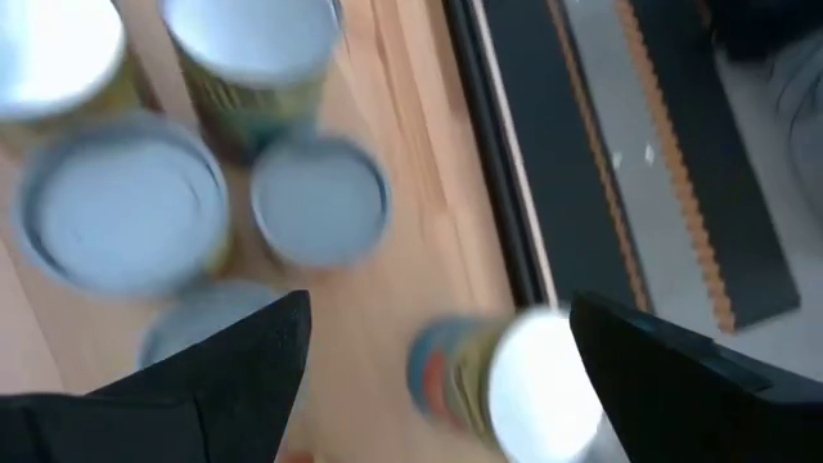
### I'm trying to aim at the seventh can at (515, 382) — tell me the sideways and up/down shift. (in millimeters) Roughly is fine. Format: JSON Use signs: + is right and down.
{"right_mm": 36, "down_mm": 69}

